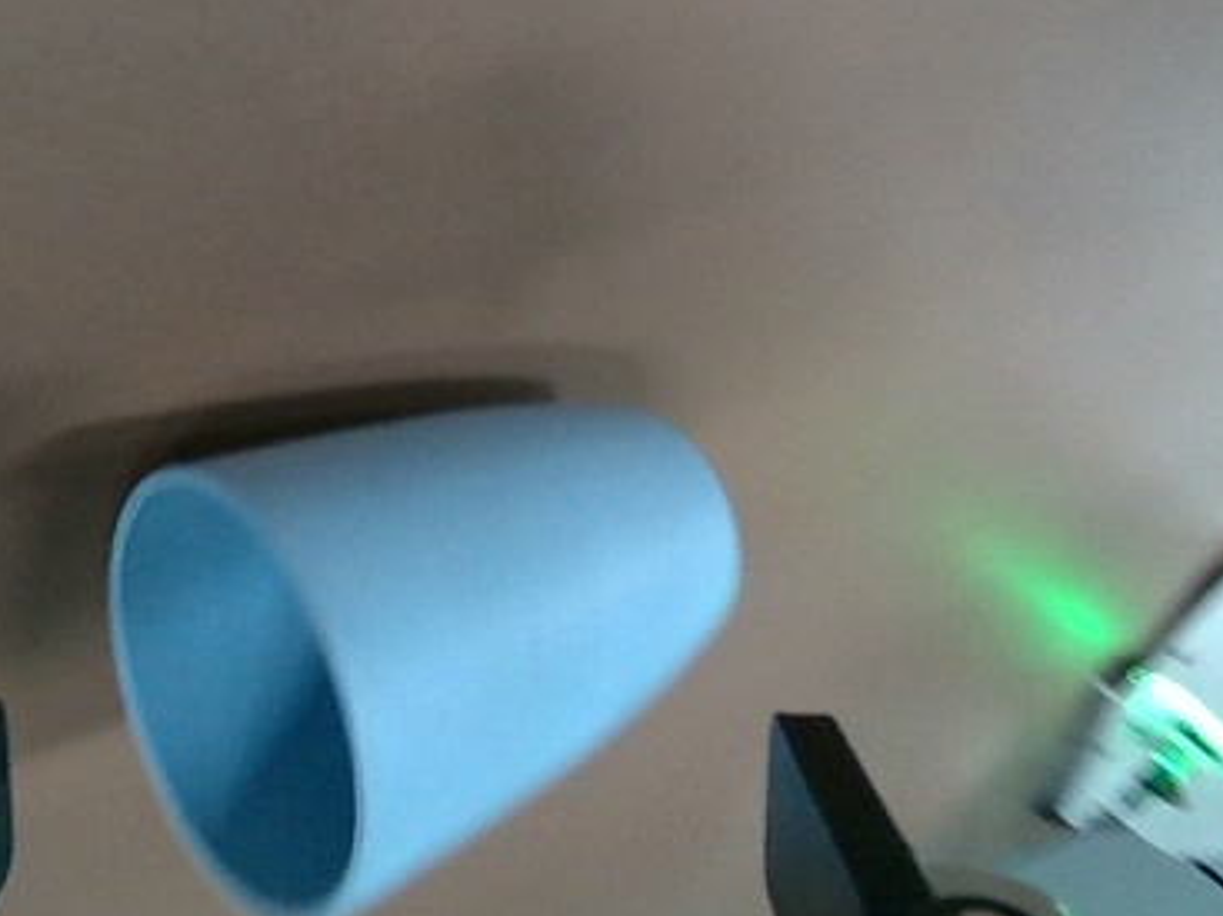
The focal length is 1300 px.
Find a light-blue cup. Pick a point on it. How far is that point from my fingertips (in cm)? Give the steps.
Where the fingertips would meet: pixel (389, 785), depth ≈ 16.4 cm
Light-blue cup: pixel (381, 631), depth ≈ 16.9 cm
Forward = object depth − fingertip depth = 16.9 − 16.4 = 0.5 cm
Right of the fingertips ≈ -0.1 cm
Down from the fingertips ≈ -1.9 cm
Straight-line distance = √(forward² + right² + down²) = √(0.5² + (-0.1)² + (-1.9)²) = 2.0 cm
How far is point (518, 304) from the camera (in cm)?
24.3
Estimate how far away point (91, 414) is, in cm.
19.9
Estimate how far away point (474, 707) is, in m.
0.177
